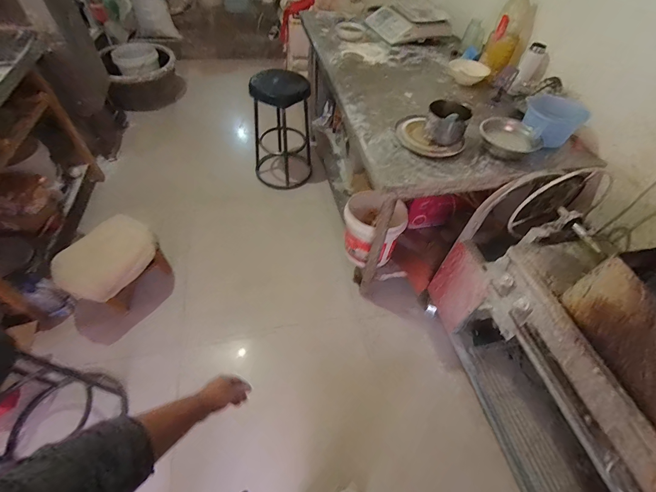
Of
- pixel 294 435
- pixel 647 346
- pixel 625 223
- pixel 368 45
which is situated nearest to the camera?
pixel 647 346

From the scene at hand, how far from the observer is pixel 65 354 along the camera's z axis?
1.319 m

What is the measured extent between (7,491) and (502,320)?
3.824 feet

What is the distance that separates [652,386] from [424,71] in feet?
4.359

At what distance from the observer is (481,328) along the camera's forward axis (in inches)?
58.77

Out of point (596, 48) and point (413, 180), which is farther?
point (596, 48)

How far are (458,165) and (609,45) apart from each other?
28.33 inches

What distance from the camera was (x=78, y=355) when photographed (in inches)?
51.89

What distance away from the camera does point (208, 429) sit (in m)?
1.179

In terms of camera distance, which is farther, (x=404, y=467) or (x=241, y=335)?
(x=241, y=335)

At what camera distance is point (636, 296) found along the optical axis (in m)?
0.689

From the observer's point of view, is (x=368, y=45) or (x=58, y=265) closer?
(x=58, y=265)

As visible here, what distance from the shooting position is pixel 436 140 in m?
1.014

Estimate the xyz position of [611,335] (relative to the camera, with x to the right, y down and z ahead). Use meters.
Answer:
(0.682, 0.216, 0.750)

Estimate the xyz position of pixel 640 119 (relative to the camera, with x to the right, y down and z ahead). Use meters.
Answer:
(1.016, -0.412, 1.015)

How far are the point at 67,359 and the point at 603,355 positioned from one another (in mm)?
1850

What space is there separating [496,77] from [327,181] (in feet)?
3.468

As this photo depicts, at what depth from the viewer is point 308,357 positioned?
1387 mm

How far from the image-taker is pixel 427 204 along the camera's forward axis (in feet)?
5.030

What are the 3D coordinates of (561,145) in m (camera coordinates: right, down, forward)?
(0.813, -0.349, 1.087)

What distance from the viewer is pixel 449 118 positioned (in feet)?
3.089

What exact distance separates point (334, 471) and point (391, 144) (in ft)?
3.863

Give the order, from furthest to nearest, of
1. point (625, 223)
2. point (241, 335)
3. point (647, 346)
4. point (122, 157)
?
1. point (122, 157)
2. point (241, 335)
3. point (625, 223)
4. point (647, 346)
